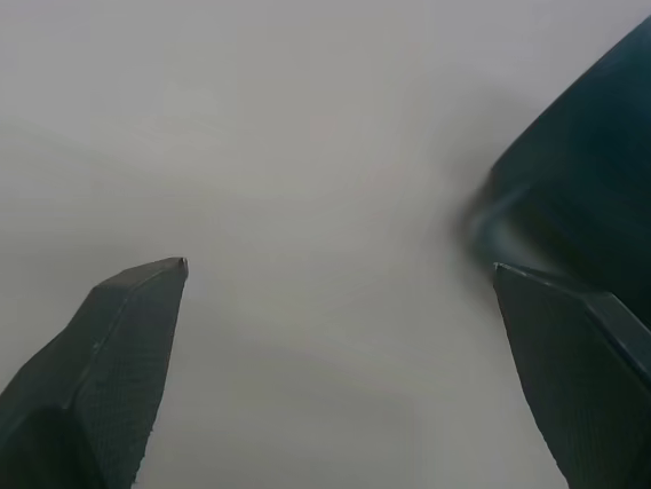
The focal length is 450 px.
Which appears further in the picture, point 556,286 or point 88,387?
point 556,286

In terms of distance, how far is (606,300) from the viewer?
72 millimetres

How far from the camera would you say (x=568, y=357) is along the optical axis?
73mm

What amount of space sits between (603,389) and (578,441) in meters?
0.011

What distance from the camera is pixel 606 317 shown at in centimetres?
6.8

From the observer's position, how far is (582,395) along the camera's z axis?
2.74 inches

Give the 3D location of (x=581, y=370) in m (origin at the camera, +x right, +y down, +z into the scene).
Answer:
(0.039, 0.019, 0.070)

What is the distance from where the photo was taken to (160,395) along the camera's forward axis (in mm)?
82

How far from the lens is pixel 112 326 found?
6.3cm

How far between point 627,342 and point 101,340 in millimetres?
73

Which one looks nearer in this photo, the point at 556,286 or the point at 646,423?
the point at 646,423

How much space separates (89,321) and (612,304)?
3.13 inches

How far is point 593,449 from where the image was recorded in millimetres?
67

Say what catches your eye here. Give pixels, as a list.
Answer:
- mug [596,188]

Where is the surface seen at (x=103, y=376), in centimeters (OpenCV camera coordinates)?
(-3.0, 1.8, 6.0)

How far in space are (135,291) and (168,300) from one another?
0.016 metres

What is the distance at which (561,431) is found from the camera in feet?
0.245
